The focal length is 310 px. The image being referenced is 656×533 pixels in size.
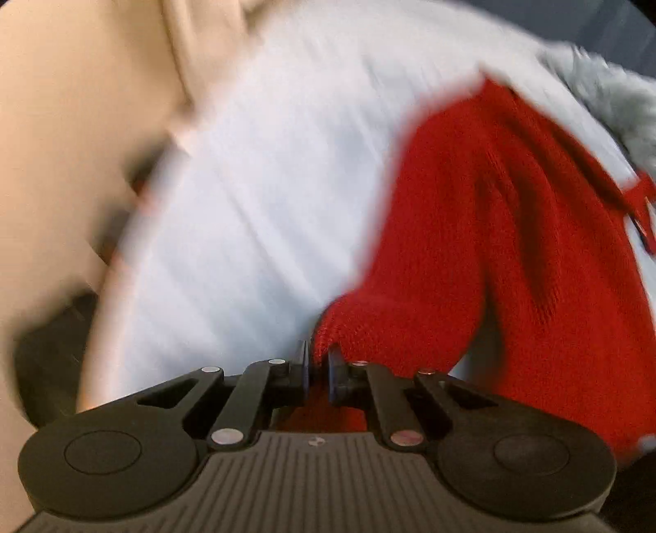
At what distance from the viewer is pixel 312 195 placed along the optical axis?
0.328 meters

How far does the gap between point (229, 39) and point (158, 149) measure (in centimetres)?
42.3

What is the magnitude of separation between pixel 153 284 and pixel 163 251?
4.0 cm

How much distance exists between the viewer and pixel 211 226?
1.038 feet

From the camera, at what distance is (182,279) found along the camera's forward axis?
0.293 m

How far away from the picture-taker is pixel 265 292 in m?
0.285

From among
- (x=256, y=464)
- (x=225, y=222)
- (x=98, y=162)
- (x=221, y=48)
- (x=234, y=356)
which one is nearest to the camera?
(x=256, y=464)

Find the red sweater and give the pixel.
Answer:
(512, 229)

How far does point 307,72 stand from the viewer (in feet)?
1.417

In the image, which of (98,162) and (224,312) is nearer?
(224,312)

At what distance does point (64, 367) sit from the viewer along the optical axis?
34.2cm

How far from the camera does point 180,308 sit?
0.916 feet

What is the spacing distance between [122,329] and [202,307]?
0.319ft

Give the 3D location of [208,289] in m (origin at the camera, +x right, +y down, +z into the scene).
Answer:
(-0.107, 0.010, 0.288)

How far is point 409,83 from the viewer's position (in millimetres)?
432

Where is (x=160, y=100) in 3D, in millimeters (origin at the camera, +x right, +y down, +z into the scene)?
(-518, -592, 779)

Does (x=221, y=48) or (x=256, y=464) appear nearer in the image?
(x=256, y=464)

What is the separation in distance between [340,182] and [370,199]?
0.040 meters
